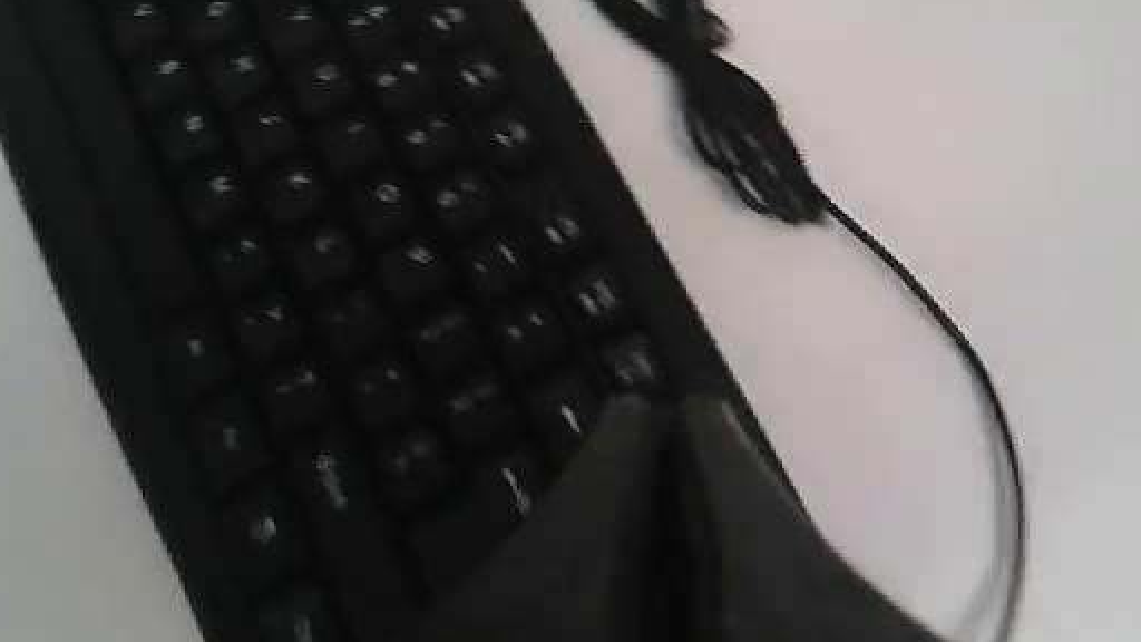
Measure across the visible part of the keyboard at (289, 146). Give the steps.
Actual size ~ 14.0 cm
Opposite edges: (52, 271), (528, 21)
Size in pixels = sqrt((528 - 52)**2 + (271 - 21)**2) = 538 px
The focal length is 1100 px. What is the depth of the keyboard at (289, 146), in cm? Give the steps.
Distance = focal length * actual size / size in pixels = 1100 * 14.0 / 538 = 28.6 cm
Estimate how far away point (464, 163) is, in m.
0.282
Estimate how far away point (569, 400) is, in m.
0.262
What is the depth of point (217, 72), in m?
0.295
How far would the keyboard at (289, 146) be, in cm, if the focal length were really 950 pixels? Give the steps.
Distance = focal length * actual size / size in pixels = 950 * 14.0 / 538 = 24.7 cm
